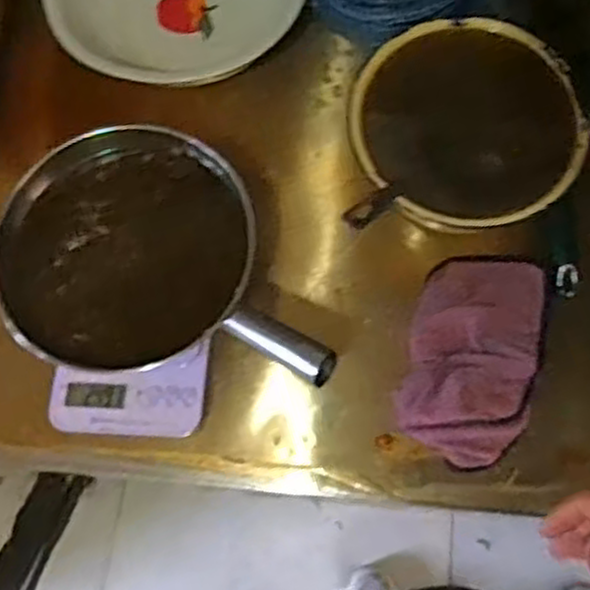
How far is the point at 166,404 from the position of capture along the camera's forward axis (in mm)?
684

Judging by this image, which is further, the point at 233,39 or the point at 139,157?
the point at 233,39

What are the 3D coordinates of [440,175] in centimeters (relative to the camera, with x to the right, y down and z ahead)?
(16.9, -13.9, 86.0)

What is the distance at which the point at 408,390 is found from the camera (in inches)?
25.89

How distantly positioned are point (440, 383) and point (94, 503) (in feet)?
3.237

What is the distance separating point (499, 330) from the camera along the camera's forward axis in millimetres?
670

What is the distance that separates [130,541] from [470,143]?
1.019 meters

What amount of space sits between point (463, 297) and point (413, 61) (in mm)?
294

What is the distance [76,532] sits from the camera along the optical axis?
144.6 cm

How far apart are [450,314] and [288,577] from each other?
95.1cm

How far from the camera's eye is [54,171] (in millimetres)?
663

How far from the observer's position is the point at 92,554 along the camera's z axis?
1.450m

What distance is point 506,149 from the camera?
2.638 feet

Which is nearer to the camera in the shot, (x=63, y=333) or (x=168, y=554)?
(x=63, y=333)

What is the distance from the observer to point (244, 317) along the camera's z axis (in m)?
0.609

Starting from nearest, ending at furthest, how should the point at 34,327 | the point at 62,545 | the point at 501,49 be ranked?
the point at 34,327 → the point at 501,49 → the point at 62,545

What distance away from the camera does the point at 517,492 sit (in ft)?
2.134

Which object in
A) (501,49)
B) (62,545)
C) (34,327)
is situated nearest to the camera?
(34,327)

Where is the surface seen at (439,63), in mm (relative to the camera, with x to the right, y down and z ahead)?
(159, -255, 802)

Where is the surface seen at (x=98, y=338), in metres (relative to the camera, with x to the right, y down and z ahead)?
(-0.163, 0.034, 0.645)

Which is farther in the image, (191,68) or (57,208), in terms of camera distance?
(191,68)

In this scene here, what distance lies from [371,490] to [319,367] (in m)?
0.168

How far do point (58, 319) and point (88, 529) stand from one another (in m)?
0.922
